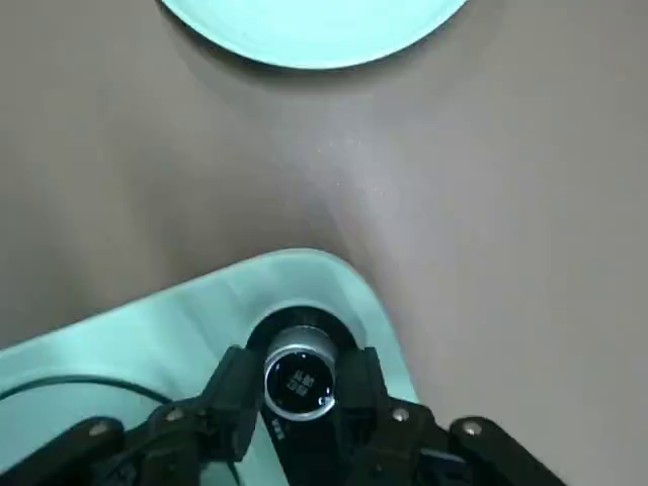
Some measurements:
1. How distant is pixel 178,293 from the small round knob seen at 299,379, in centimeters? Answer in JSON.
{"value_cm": 6.6}
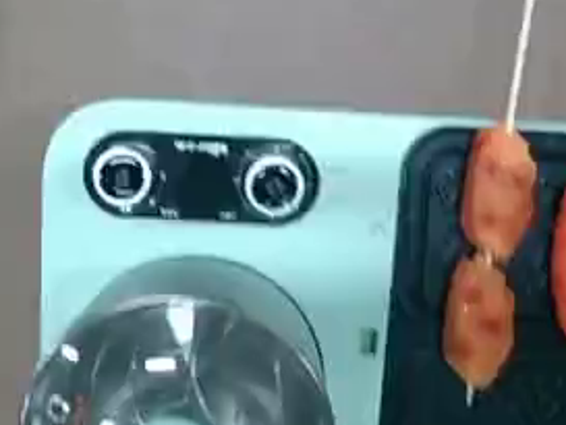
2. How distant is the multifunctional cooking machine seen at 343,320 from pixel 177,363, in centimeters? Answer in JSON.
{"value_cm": 13.4}
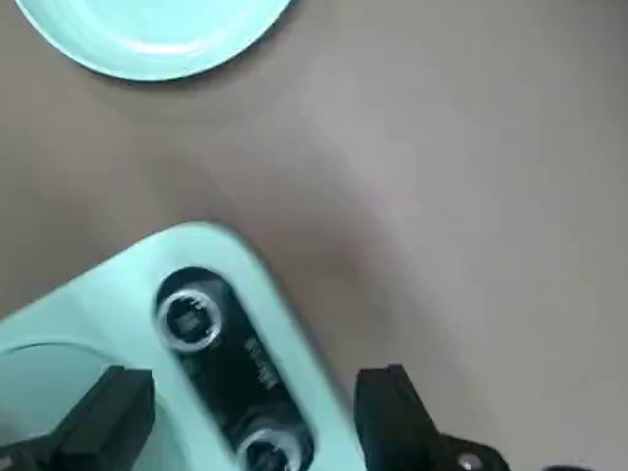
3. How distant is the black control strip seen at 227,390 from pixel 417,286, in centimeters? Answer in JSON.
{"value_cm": 13.6}
